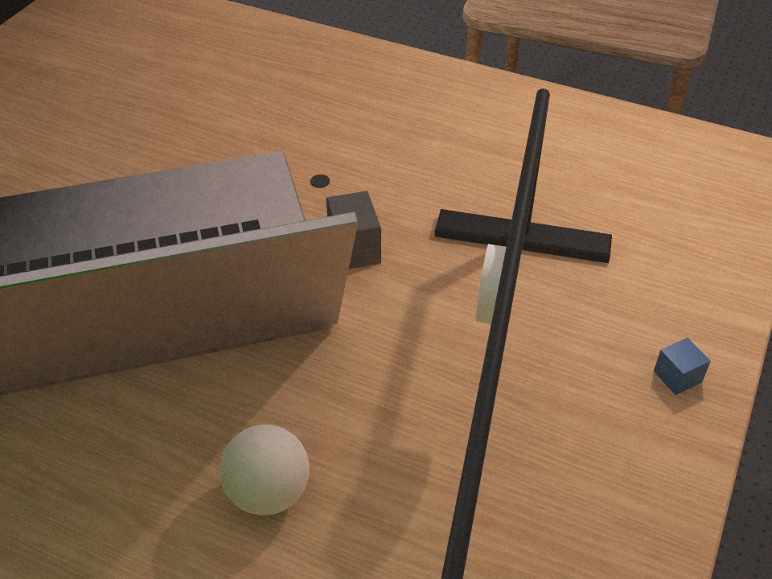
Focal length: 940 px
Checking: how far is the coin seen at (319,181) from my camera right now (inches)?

36.5 in or so.

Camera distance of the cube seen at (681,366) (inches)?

Approximately 28.9 in.

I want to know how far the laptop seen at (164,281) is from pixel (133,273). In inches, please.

Straight line: 1.2 in.

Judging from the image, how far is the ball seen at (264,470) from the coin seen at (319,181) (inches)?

Best guess: 14.6 in.

